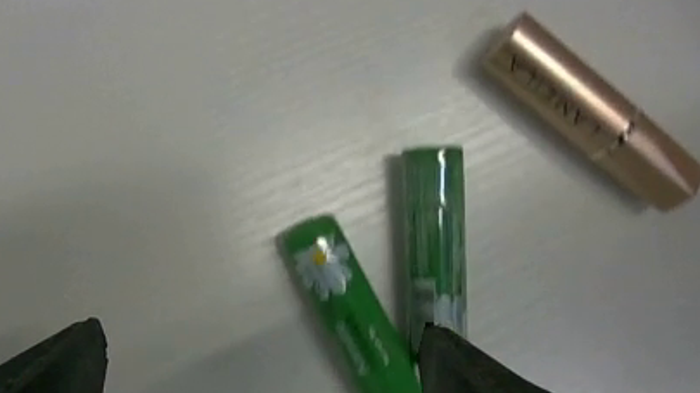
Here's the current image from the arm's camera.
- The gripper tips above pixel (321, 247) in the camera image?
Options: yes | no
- no
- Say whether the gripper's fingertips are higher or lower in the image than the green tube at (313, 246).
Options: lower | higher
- lower
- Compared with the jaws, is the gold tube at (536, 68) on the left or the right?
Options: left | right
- right
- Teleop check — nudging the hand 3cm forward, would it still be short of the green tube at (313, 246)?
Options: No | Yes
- Yes
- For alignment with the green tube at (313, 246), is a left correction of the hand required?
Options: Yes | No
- No
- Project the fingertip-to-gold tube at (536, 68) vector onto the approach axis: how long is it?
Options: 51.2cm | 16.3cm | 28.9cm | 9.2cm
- 9.2cm
